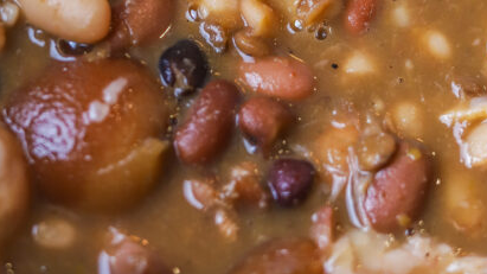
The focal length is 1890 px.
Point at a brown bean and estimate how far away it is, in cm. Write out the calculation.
Position in the image: (207, 123)
Endpoints: (187, 161), (228, 82)
Size in the image = √((228 − 187)² + (161 − 82)²) = 89 px
Physical size ≈ 1.4 cm
Depth = focal length × physical size / size in the image = 1890 × 1.4 / 89 = 29.7 cm
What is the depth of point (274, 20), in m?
0.299
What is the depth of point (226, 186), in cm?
28.9
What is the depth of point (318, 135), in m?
0.293
